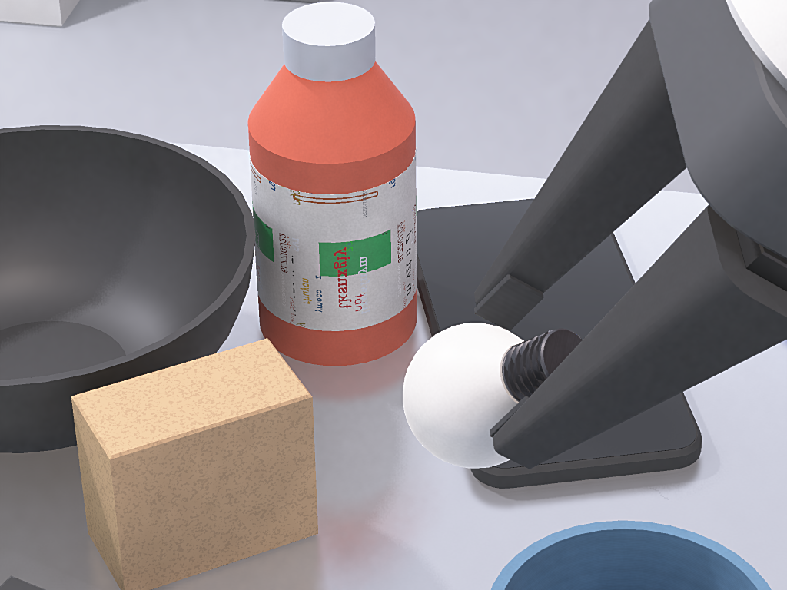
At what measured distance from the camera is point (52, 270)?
2.549ft

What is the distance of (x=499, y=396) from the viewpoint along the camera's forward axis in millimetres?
553

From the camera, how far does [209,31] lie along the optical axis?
2.497 meters

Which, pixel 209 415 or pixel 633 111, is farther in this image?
pixel 209 415

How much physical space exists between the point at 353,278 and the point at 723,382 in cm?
13.0

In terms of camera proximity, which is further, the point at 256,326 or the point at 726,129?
the point at 256,326

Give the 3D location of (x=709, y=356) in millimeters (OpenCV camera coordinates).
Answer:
(72, 14, 498)

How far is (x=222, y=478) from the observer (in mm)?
646

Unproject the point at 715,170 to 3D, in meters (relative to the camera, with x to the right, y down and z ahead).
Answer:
(0.071, -0.027, 0.478)

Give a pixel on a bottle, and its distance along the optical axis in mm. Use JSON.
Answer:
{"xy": [333, 194], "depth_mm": 708}

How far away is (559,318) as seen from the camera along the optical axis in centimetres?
75.6

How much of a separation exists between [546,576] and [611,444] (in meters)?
0.192

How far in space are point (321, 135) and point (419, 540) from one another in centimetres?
13.4

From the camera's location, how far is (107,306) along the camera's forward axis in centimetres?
76.9

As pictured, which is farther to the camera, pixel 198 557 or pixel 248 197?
pixel 248 197

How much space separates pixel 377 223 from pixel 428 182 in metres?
0.128

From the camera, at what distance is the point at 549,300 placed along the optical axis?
765 millimetres

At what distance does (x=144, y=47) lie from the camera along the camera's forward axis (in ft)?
8.099
